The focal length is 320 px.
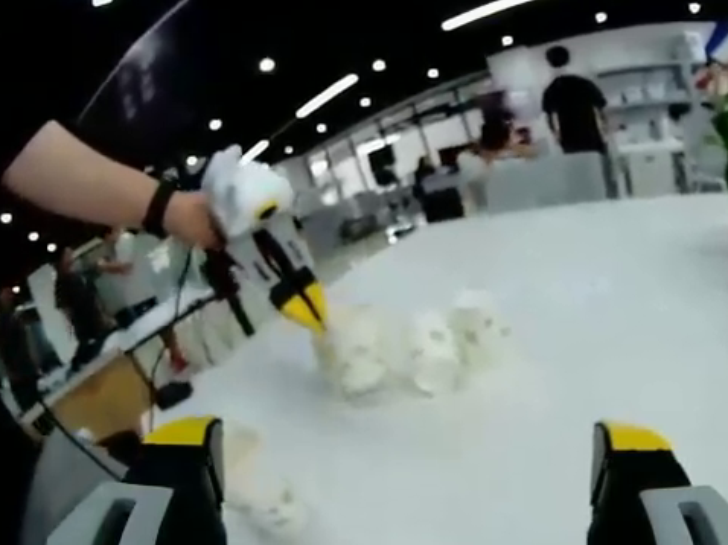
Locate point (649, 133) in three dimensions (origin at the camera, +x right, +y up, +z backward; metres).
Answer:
(3.756, 1.975, -2.758)

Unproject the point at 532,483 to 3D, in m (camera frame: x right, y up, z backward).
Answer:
(0.126, -0.166, -0.186)

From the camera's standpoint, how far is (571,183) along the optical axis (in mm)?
862

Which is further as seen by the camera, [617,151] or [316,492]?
[617,151]

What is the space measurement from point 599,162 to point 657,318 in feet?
2.45

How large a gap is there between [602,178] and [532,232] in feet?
1.18

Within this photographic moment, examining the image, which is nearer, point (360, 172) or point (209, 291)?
point (209, 291)

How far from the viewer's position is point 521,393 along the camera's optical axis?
287mm

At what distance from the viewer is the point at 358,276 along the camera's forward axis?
3.102 feet

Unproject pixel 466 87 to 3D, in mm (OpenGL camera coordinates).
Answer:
(1615, 3120, -4554)

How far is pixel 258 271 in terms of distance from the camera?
319mm

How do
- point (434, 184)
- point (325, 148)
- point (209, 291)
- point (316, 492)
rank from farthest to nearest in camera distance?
point (325, 148) > point (434, 184) > point (209, 291) > point (316, 492)

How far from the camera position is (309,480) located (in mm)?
277

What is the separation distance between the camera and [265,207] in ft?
0.93

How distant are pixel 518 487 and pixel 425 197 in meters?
4.78

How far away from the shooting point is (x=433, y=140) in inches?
196.62

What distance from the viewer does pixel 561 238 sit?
0.65 meters

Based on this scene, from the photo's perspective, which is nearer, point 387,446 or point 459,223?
point 387,446

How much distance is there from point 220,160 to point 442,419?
1.089 ft

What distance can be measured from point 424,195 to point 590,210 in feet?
13.42

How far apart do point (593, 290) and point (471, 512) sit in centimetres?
38.0

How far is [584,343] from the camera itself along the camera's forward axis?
1.014 feet

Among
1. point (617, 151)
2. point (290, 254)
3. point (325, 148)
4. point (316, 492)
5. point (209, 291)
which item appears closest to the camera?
point (316, 492)
